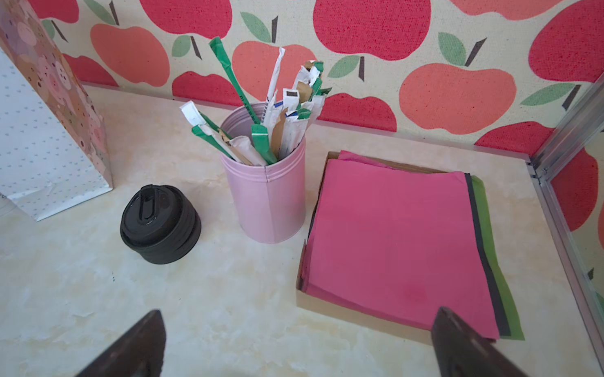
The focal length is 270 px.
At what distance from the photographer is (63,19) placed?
0.565 meters

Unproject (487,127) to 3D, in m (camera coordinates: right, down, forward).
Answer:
(0.355, -0.110, 0.530)

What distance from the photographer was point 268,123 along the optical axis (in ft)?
0.867

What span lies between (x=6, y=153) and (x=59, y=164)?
0.170ft

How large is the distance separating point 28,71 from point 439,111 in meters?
0.624

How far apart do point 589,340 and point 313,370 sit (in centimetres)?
32.5

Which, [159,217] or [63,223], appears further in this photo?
[63,223]

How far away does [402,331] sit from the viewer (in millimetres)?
342

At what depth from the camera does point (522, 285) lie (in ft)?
1.232

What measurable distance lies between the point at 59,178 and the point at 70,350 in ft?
0.695

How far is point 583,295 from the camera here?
384 mm

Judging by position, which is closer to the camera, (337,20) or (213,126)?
(213,126)

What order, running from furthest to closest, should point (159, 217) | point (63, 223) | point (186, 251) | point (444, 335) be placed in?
point (63, 223), point (186, 251), point (159, 217), point (444, 335)

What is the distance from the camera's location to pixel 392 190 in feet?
1.302

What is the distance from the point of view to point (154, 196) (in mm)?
377

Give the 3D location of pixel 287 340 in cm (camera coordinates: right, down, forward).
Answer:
(-1.8, 16.6, 33.5)

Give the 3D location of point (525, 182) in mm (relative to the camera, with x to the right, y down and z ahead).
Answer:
(382, -12, 479)

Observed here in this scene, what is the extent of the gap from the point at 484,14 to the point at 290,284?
466 millimetres

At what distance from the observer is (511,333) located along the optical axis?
284 mm

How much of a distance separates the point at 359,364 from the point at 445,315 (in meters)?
0.269

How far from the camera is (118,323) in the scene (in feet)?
1.125

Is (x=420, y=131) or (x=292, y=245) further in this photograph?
(x=420, y=131)

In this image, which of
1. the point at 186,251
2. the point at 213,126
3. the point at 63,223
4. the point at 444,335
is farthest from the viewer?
the point at 63,223
